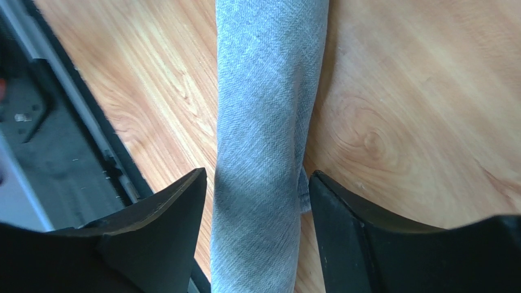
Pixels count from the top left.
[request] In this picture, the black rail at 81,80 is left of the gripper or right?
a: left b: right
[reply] a: left
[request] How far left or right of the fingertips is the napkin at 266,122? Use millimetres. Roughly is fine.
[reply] Right: 5 mm.
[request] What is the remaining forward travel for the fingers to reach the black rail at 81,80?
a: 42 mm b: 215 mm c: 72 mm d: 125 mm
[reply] d: 125 mm
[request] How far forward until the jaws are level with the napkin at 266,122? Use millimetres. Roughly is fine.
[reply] 12 mm.
